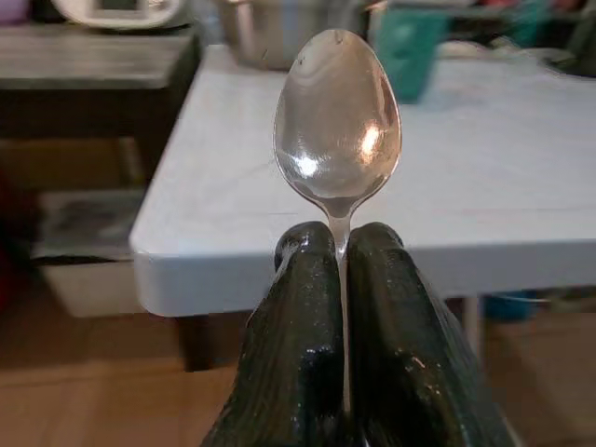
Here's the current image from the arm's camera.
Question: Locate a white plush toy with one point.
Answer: Not visible

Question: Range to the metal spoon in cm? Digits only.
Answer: 11.5

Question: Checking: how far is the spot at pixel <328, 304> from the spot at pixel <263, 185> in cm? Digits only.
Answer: 18.9

